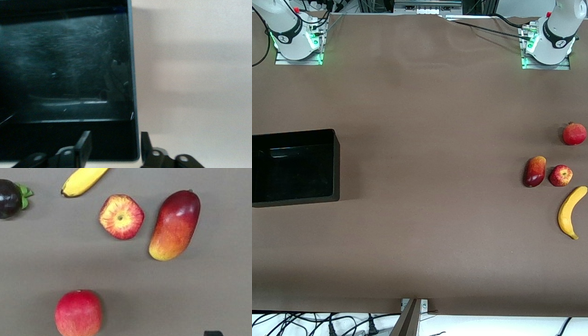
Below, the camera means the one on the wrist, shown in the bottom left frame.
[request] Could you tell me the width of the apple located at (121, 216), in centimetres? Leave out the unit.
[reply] 6.6
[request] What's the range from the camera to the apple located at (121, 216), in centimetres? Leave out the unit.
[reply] 54.1
